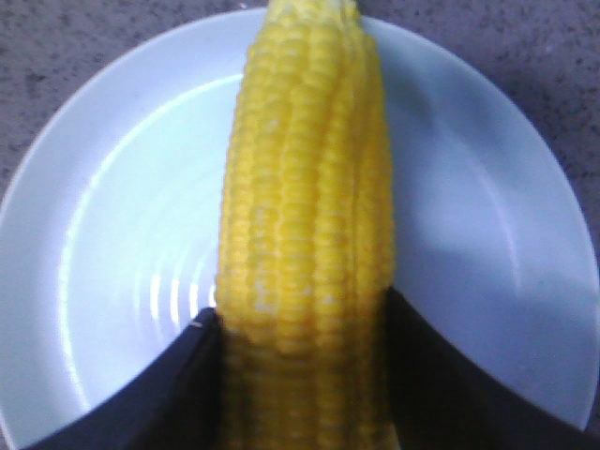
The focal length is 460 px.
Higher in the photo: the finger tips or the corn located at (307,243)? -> the corn located at (307,243)
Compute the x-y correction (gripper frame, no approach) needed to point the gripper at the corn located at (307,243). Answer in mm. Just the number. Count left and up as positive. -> (1, 29)
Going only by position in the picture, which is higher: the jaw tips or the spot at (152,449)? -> the jaw tips
